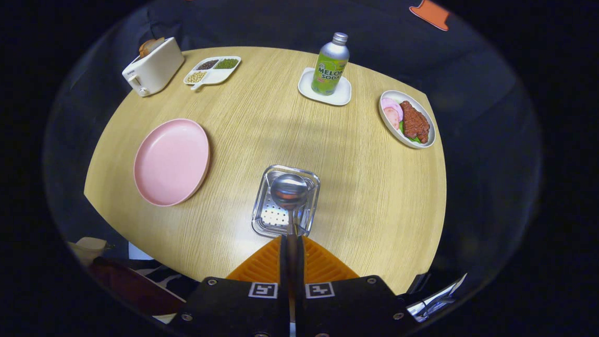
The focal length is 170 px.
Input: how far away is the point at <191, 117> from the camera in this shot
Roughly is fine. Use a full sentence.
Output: The z-distance from the camera to the point at <191, 117> is 34 cm.
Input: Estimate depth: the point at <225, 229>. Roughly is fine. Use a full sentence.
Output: The point at <225, 229> is at a depth of 28 cm.
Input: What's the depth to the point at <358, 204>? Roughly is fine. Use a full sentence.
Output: The depth of the point at <358, 204> is 32 cm.
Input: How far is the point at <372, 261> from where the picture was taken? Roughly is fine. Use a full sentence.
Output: From the lens, the point at <372, 261> is about 28 cm away.
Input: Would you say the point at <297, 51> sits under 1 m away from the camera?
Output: yes
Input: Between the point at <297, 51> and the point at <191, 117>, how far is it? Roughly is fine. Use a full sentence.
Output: Measured in 3D, the distance from the point at <191, 117> to the point at <297, 51> is 43 cm.
